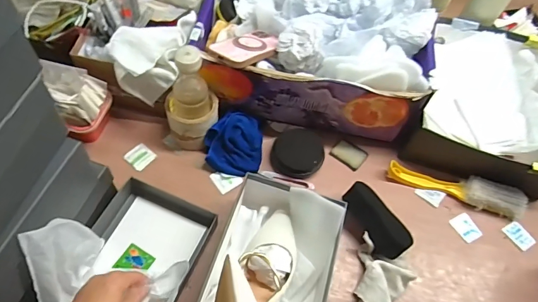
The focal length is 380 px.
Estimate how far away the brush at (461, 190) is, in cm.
65.8
